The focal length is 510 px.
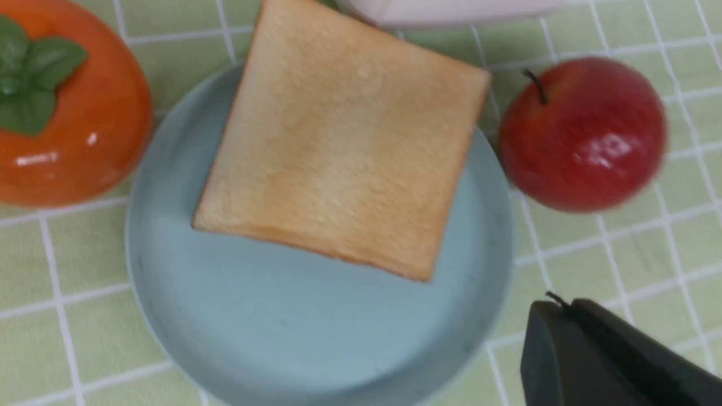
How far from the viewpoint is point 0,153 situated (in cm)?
18.2

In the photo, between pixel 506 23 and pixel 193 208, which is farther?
pixel 506 23

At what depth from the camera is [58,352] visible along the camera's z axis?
0.222m

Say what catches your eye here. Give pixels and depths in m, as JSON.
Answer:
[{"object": "orange persimmon", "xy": [62, 107], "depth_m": 0.187}, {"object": "pale blue plate", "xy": [282, 338], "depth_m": 0.249}]

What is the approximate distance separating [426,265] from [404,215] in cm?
2.7

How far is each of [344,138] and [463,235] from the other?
9.4 cm

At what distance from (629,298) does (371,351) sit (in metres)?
0.175

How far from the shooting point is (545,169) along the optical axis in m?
0.258

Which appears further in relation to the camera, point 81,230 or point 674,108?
point 674,108

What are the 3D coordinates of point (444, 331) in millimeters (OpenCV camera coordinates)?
(43, 64, 268)

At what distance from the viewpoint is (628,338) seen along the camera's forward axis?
97 mm

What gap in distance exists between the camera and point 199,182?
24.8 cm

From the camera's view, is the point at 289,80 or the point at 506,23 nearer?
the point at 289,80

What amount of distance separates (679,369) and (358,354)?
0.613 ft

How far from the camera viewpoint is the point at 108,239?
0.236 metres

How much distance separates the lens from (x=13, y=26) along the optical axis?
0.614 ft

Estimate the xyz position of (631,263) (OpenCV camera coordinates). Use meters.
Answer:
(0.172, 0.035, 0.328)

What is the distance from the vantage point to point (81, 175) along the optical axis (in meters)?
0.199
